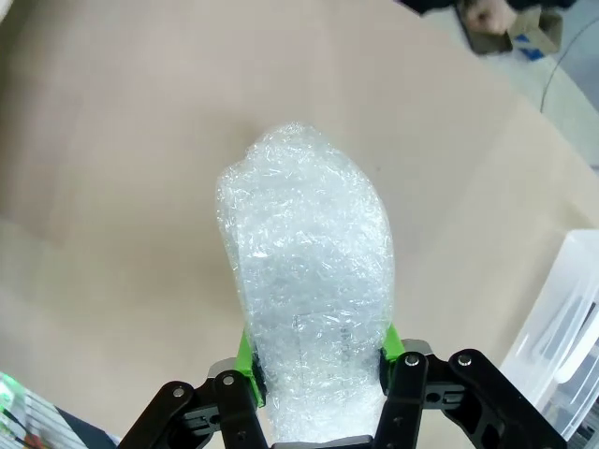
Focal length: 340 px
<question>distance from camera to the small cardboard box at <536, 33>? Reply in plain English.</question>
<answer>Around 1.097 meters.</answer>
